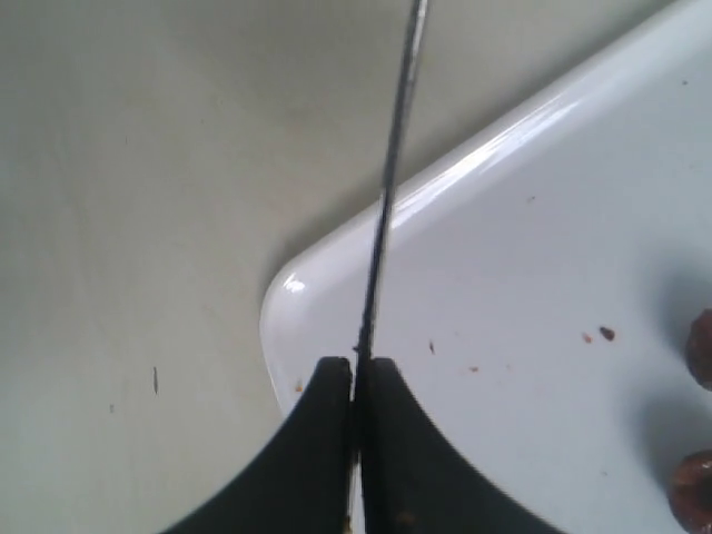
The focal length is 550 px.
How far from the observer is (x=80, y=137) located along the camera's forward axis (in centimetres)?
38.9

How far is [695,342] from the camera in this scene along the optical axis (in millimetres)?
161

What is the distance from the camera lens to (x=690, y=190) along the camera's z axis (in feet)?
0.620

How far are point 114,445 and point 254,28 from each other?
0.812 feet

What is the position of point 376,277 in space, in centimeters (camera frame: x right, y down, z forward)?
(1.0, 1.4, 23.5)

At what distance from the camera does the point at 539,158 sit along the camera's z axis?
0.219 metres

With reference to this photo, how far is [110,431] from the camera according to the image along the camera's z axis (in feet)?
0.941

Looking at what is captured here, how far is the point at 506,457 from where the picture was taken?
19.1 cm

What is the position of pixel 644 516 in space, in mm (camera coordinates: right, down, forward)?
(88, 82, 167)

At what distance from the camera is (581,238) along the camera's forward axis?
0.201 meters

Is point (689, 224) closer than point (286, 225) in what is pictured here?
Yes

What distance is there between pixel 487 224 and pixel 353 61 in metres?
0.123

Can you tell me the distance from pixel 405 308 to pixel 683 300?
0.098 metres

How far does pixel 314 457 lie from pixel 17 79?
50.6 centimetres

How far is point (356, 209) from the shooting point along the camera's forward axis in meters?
0.256

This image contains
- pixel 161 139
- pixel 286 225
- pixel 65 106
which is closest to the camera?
pixel 286 225

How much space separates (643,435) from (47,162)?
40.3 cm

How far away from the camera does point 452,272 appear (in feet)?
0.725

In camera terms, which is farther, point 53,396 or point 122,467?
point 53,396

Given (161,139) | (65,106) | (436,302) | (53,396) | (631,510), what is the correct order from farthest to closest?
(65,106), (161,139), (53,396), (436,302), (631,510)

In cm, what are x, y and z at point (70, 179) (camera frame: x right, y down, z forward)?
(-19.4, -4.5, 37.8)

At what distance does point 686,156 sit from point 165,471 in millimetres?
257

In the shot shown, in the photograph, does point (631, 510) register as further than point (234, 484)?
Yes
